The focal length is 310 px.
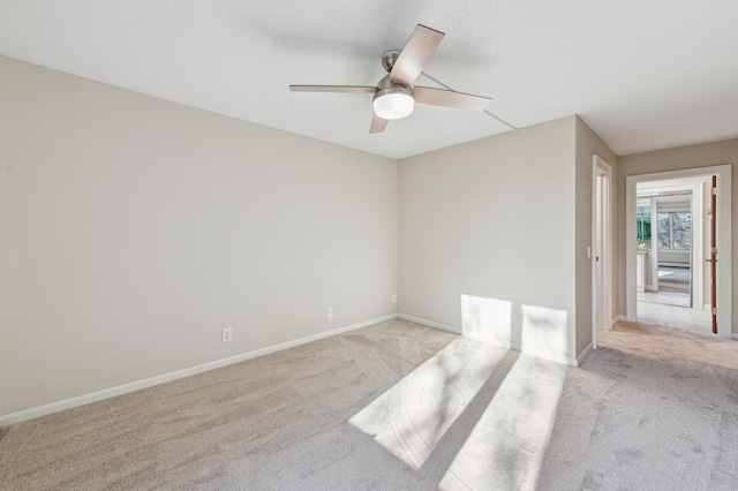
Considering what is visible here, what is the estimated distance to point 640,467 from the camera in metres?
1.72

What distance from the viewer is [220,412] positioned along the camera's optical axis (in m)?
2.30

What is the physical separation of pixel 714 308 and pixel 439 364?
12.8 ft

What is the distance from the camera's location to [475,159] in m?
3.84

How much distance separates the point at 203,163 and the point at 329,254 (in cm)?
172

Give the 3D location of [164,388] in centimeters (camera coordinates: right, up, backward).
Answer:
(-171, -120, -263)

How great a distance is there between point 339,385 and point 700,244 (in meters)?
6.47

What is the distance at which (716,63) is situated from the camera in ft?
7.11

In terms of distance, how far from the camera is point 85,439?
1.99 m

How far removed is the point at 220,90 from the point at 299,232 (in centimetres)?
162

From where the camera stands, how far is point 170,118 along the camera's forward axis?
2.77 metres

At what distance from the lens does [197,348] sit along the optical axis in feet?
9.67

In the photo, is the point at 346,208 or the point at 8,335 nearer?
the point at 8,335

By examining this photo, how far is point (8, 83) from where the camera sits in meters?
2.12

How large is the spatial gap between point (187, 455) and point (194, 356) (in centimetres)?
124

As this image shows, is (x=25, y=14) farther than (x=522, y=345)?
No

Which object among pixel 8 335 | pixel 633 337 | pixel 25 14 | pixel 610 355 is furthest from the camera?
pixel 633 337

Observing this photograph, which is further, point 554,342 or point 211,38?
point 554,342

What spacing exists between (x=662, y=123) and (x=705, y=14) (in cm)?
209

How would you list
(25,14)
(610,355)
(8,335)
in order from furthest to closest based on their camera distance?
(610,355) > (8,335) > (25,14)

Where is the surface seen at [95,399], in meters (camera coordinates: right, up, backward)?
(-2.11, -1.18, -2.42)

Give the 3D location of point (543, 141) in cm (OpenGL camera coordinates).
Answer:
(181, 108, -326)

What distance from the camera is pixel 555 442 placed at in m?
1.94
